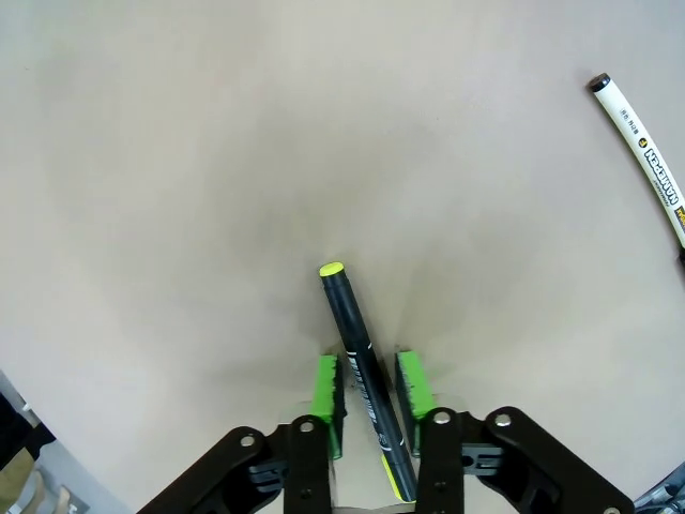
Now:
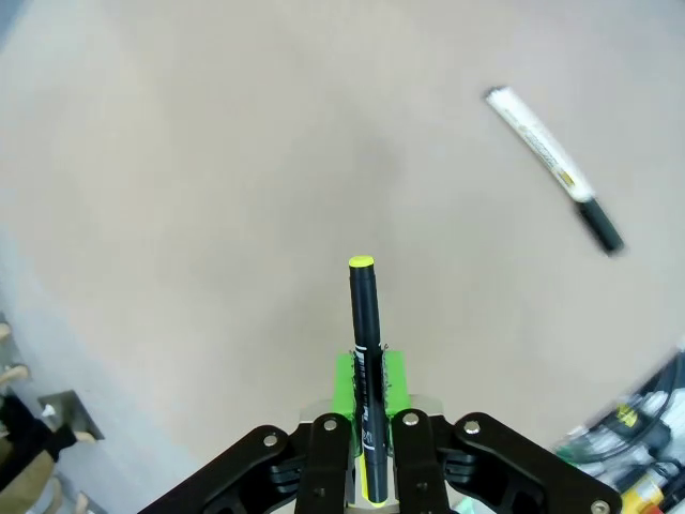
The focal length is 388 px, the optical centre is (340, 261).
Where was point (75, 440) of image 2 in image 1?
[54, 438]
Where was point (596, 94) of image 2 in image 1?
out of view
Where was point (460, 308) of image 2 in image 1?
[522, 390]
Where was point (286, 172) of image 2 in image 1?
[275, 188]
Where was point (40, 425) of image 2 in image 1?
[20, 420]
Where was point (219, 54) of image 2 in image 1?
out of view
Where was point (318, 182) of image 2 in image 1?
[328, 206]
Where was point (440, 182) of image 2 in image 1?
[521, 215]
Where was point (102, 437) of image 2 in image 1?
hidden
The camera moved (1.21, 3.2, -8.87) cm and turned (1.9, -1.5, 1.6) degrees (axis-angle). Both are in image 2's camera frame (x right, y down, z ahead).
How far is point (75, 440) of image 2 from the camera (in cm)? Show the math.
Match in image 1: (54, 438)
Lens distortion: too large to triangulate
Estimated depth ≈ 141.0 cm
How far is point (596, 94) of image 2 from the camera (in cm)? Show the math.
Match in image 1: out of view, so can't triangulate
Estimated depth ≈ 19.4 cm
